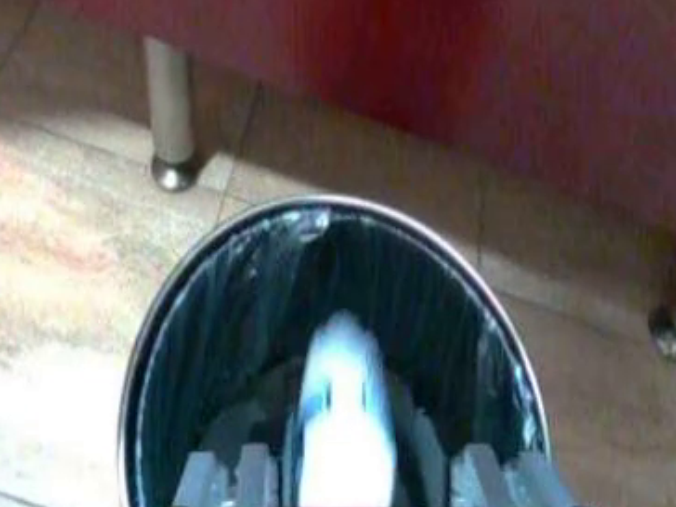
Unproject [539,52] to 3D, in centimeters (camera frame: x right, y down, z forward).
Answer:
(14.6, -10.9, 43.9)

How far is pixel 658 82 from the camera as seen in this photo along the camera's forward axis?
434 millimetres

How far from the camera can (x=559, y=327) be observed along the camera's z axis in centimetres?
68.7

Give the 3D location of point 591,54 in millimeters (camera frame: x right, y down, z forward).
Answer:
(181, -106, 431)

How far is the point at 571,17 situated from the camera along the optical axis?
1.367 ft

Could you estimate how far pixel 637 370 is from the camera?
0.683 metres

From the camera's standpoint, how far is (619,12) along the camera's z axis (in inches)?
16.04

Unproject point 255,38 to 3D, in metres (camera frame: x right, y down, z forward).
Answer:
(-0.066, -0.129, 0.478)

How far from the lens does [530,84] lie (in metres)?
0.457

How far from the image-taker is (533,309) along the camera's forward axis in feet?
2.269

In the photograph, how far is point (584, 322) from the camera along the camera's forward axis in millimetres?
696

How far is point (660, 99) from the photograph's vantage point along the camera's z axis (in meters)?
0.443
